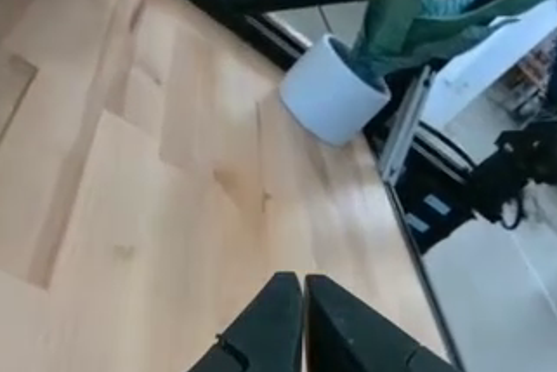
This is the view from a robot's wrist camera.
> What's the camera's distance to the white pot at column 334, row 103?
A. 13.9 in B. 21.6 in C. 33.7 in D. 8.9 in
B
> What's the grasp width for the white pot at column 334, row 103?
A. 2.4 in B. 3.6 in
B
